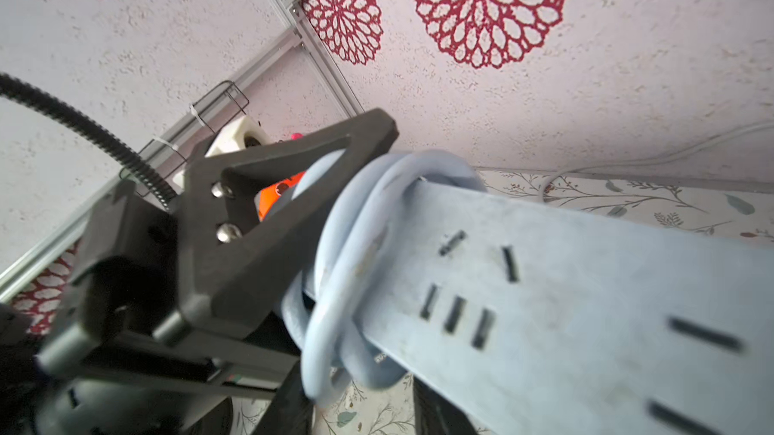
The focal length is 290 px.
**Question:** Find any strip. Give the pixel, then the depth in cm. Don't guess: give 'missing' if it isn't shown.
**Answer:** <579, 317>, 5.0 cm

